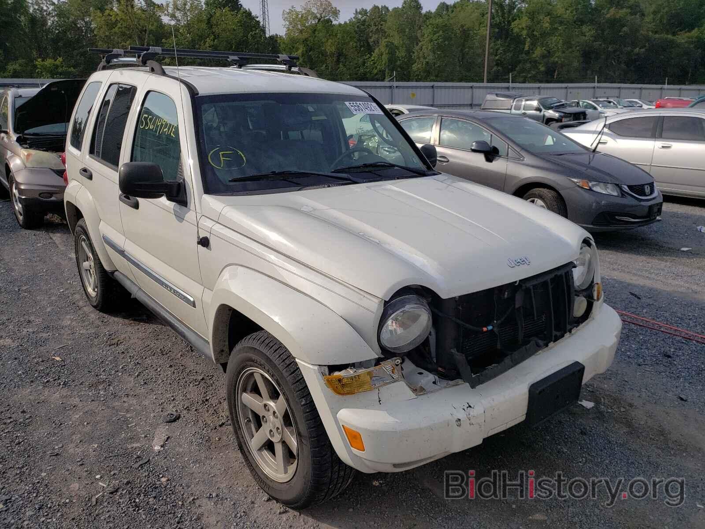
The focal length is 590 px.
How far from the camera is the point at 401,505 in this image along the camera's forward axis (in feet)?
9.37

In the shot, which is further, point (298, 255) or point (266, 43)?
point (266, 43)

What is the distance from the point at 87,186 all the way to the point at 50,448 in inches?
87.8

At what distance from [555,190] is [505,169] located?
715mm

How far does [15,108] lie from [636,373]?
8563 mm

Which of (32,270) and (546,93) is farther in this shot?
(546,93)

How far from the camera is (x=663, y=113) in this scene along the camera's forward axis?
398 inches

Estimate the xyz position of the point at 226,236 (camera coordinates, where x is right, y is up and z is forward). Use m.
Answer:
(-0.64, 0.14, 2.99)

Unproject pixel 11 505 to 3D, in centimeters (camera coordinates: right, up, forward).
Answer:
(-165, -116, 285)

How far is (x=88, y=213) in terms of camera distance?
15.3ft

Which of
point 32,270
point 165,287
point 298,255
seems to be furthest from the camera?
point 32,270

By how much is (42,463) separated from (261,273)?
5.44ft

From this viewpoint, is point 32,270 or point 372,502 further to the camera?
point 32,270

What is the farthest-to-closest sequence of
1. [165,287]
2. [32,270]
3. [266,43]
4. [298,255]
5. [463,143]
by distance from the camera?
[266,43] > [463,143] > [32,270] > [165,287] > [298,255]

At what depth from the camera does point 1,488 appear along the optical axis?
9.73ft

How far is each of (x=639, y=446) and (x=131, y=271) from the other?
343 cm

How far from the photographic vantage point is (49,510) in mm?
2820

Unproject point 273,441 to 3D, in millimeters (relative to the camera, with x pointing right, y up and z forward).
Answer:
(-372, -834, 2789)

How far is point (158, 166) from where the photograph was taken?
3219 mm

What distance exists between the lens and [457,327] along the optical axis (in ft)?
8.46

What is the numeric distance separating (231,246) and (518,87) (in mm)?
40448

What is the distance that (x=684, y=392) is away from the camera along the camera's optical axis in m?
3.86

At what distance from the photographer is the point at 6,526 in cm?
272
